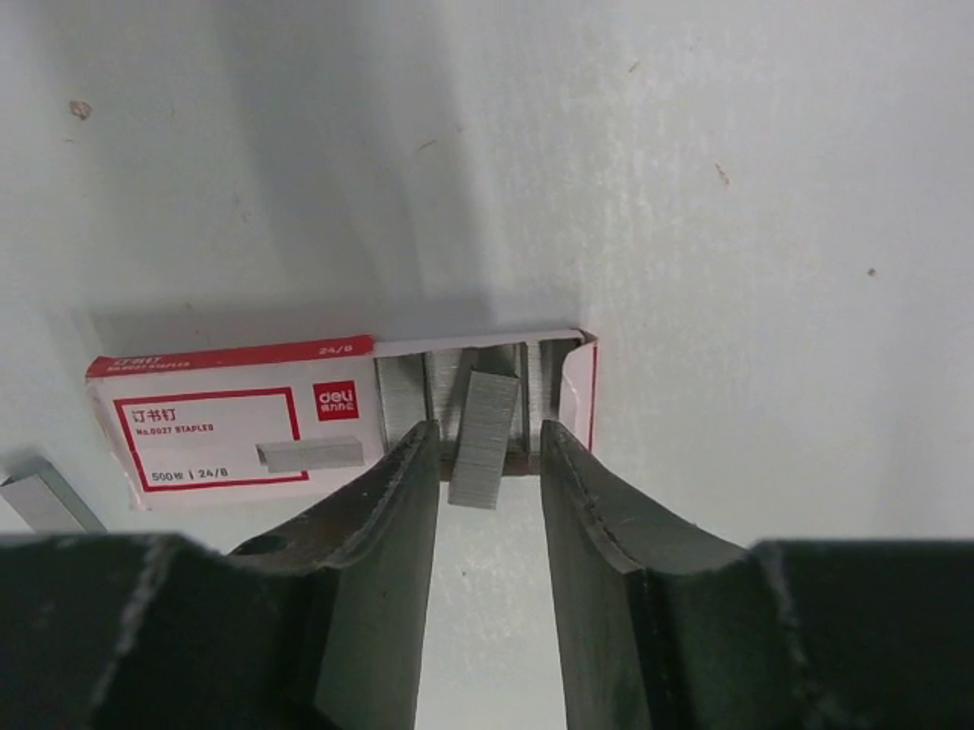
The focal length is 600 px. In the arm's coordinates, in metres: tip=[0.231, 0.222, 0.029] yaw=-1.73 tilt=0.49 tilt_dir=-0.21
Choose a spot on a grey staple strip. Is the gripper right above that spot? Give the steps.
Grey staple strip: at (492, 394)
Where the gripper would land: (488, 428)
Offset right in the picture ≈ 0.001 m
Offset up in the picture ≈ 0.009 m
Picture right, in the arm's axes = (cos(yaw), sin(yaw)) = (cos(-1.73), sin(-1.73)) = (-0.159, -0.987)
Picture up, in the arm's axes = (-sin(yaw), cos(yaw)) = (0.987, -0.159)
Move = offset right · picture right + offset up · picture up = 0.001 · (-0.159, -0.987) + 0.009 · (0.987, -0.159) = (0.009, -0.002) m
New position = tip + move = (0.231, 0.222) + (0.009, -0.002) = (0.240, 0.220) m
Distance to move = √(0.009² + (-0.002)²) = 0.009 m
Lined up (within 0.02 m)? 0.009 < 0.02, so yes
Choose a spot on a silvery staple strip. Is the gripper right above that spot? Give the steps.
Silvery staple strip: at (309, 455)
Where the gripper would land: (488, 428)
Offset right in the picture ≈ -0.045 m
Offset up in the picture ≈ -0.004 m
Picture right, in the arm's axes = (cos(yaw), sin(yaw)) = (cos(-1.73), sin(-1.73)) = (-0.159, -0.987)
Picture up, in the arm's axes = (-sin(yaw), cos(yaw)) = (0.987, -0.159)
Move = offset right · picture right + offset up · picture up = -0.045 · (-0.159, -0.987) + (-0.004) · (0.987, -0.159) = (0.003, 0.045) m
New position = tip + move = (0.231, 0.222) + (0.003, 0.045) = (0.234, 0.267) m
Distance to move = √(0.003² + 0.045²) = 0.045 m
Lined up (within 0.02 m)? 0.045 ≥ 0.02, so no
